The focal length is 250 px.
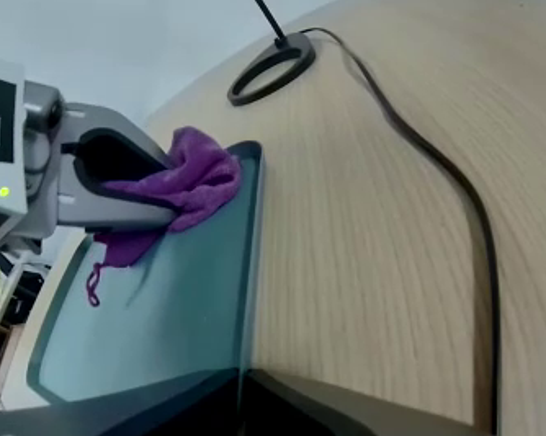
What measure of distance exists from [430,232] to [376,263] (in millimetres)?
29

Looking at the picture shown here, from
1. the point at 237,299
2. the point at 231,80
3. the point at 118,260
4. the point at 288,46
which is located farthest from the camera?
the point at 231,80

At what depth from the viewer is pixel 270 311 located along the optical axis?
0.395ft

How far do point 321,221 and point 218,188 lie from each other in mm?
91

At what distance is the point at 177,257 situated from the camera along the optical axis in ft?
0.604

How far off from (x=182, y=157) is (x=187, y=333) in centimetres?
13.8

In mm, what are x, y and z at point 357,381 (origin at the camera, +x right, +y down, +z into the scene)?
(34, 62, 81)

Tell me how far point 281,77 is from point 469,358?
33.4cm

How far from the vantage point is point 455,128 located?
13.3cm

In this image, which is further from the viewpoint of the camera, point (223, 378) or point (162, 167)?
point (162, 167)

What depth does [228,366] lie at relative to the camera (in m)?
0.119

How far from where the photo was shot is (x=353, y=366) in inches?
3.34

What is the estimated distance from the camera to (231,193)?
19.5 cm

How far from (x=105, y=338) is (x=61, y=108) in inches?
7.27

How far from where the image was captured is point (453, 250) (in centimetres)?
9.4

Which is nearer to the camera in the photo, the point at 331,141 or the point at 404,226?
the point at 404,226

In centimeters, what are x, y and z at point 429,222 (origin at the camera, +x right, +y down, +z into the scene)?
(7.3, 0.1, 10.8)

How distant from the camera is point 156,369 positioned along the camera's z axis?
129 mm

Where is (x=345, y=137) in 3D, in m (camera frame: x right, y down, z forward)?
(0.053, -0.059, 0.178)

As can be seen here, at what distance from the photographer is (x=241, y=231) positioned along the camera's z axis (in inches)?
6.65

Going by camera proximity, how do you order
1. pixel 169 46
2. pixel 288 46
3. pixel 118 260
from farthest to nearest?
pixel 169 46 > pixel 288 46 > pixel 118 260

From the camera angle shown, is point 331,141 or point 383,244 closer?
point 383,244

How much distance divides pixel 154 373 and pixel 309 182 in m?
0.165
